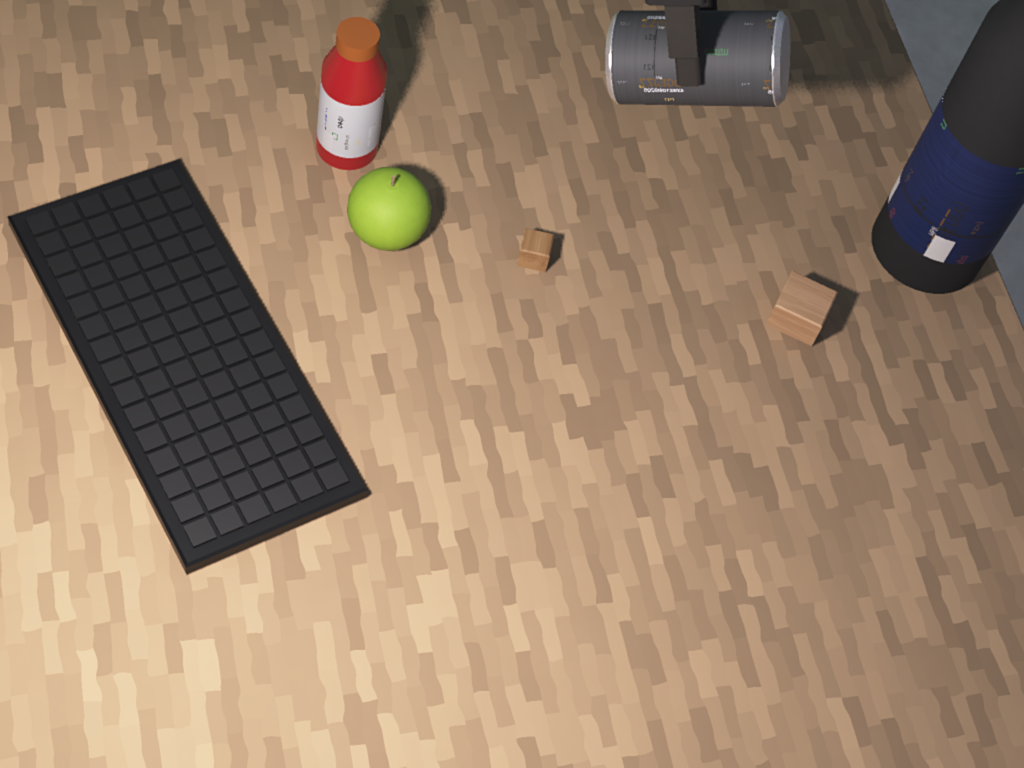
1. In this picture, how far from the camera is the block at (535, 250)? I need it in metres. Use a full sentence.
Relative to the camera, the block at (535, 250) sits at a depth of 1.27 m.
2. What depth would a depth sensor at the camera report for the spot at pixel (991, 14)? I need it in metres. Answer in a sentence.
The distance between the camera and the spot at pixel (991, 14) comes out to 1.16 m.
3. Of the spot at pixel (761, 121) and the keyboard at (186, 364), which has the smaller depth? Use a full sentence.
The nearer to the camera, of the spot at pixel (761, 121) and the keyboard at (186, 364), is the keyboard at (186, 364).
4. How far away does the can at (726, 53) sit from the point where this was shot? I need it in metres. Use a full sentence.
The can at (726, 53) lies at roughly 1.20 m from the camera.
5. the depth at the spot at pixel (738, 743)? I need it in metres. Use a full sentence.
The spot at pixel (738, 743) has a depth from the camera of 1.12 m.
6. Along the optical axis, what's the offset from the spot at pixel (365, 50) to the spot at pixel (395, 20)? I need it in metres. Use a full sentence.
Along the optical axis, the spot at pixel (395, 20) is offset behind the spot at pixel (365, 50) by 0.18 m.
